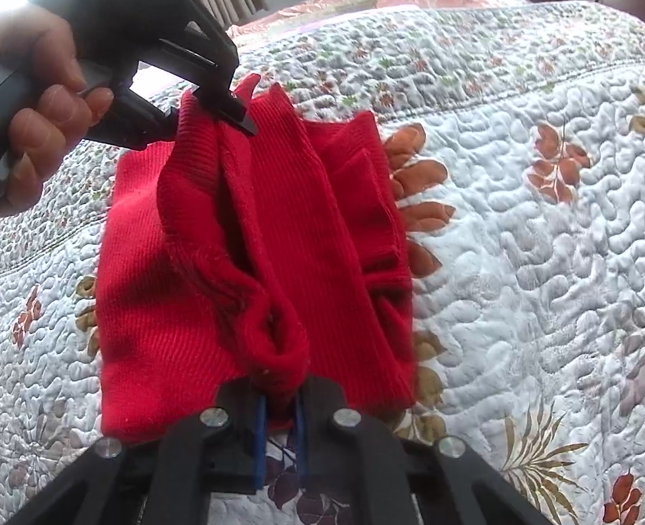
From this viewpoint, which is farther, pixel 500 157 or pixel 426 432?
pixel 500 157

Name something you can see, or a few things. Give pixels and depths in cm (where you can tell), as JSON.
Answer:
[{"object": "red sweater", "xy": [188, 306]}, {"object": "quilt", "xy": [553, 238], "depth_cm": 19.6}]

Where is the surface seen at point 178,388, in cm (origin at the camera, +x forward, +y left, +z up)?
(17.6, 8.2, -7.4)

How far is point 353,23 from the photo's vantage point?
0.32m

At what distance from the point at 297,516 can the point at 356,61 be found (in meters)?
0.38

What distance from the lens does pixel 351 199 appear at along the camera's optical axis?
227 millimetres

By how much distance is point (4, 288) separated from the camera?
1.014ft

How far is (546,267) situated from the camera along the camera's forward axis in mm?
188

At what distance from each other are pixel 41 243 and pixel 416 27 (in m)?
0.52

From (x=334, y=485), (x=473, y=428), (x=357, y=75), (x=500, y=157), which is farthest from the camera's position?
(x=357, y=75)

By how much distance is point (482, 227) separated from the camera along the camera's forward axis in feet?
0.70

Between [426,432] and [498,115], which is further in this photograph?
[498,115]

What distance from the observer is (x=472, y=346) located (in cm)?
17.6

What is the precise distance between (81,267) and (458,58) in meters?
0.45

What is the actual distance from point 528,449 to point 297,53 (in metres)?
0.39

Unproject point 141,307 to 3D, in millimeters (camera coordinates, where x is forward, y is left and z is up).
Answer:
(205, 122, -31)

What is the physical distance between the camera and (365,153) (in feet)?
0.78

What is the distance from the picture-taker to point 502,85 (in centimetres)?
27.2
